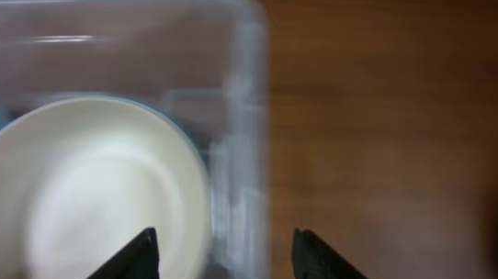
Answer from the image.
lateral gap from the fingertips to the white bowl @ x=87, y=174: 14 cm to the left.
remaining fingertip advance to the white bowl @ x=87, y=174: 17 cm.
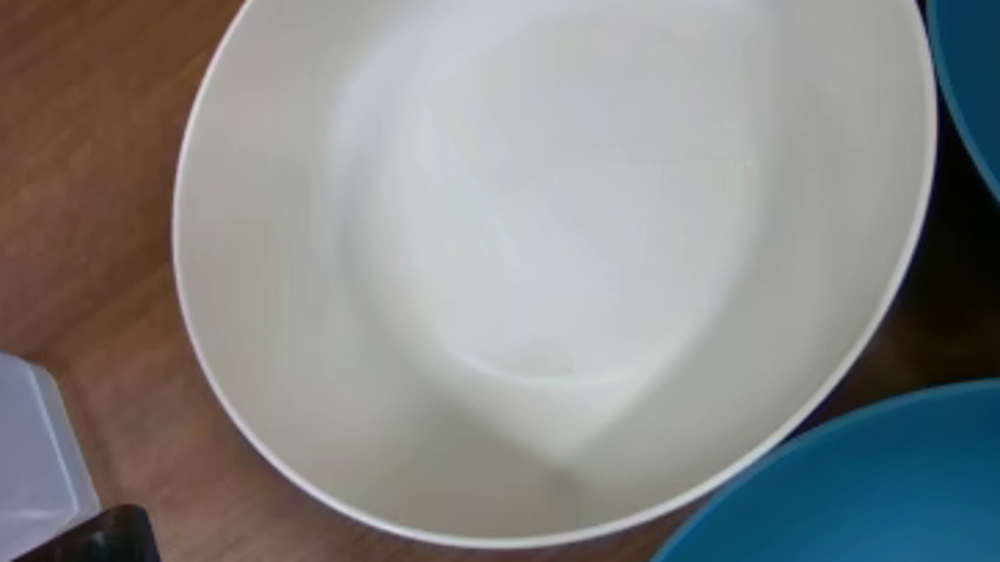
remaining fingertip advance to the white bowl @ x=560, y=136: 19 cm.
